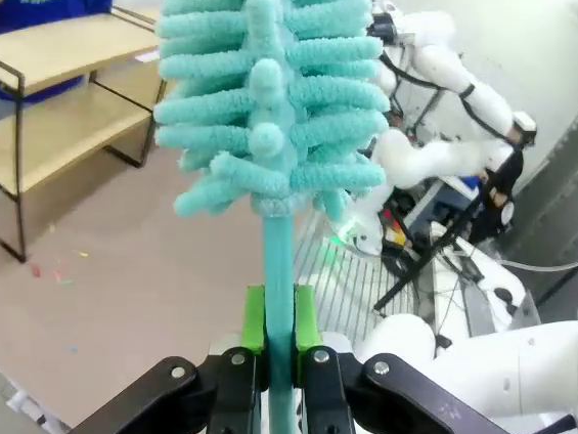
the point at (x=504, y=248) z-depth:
3632 millimetres
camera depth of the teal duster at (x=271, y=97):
94 millimetres
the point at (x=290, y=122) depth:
102 millimetres
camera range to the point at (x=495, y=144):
1004 millimetres
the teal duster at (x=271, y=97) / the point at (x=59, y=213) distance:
736 millimetres
